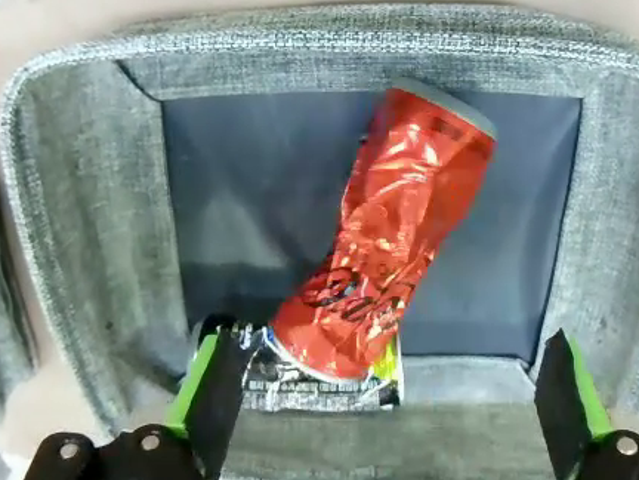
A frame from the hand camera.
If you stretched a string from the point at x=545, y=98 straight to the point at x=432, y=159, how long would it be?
The real-world distance between the point at x=545, y=98 and the point at x=432, y=159 is approximately 2.9 inches.
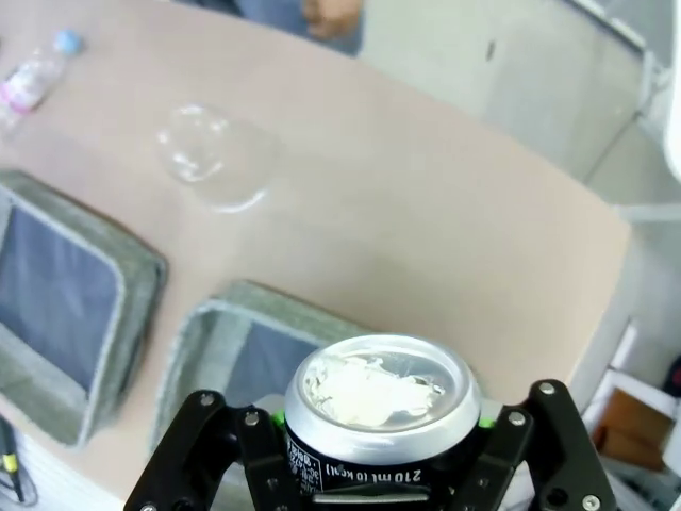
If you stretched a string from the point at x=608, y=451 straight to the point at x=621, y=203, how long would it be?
The real-world distance between the point at x=608, y=451 and the point at x=621, y=203 is approximately 39.6 inches.
